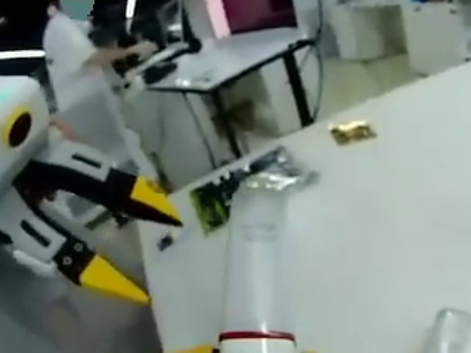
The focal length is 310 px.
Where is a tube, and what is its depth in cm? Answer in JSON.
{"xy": [259, 341], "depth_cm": 10.3}
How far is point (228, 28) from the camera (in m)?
0.703
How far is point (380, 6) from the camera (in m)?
2.583
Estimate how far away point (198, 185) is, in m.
0.472
